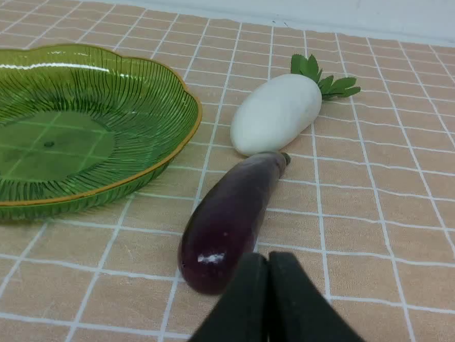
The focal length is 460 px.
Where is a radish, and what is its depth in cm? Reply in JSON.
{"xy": [276, 113], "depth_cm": 40.6}
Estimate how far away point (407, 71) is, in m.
0.63
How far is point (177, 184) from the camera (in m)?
0.38
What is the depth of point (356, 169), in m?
0.42
